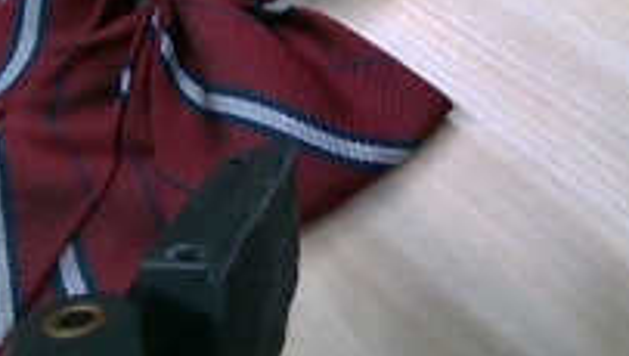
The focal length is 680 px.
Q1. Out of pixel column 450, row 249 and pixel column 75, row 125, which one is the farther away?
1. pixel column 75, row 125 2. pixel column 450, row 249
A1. 1. pixel column 75, row 125

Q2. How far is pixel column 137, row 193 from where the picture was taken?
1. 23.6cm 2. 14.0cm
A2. 2. 14.0cm

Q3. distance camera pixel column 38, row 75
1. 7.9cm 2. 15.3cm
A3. 2. 15.3cm

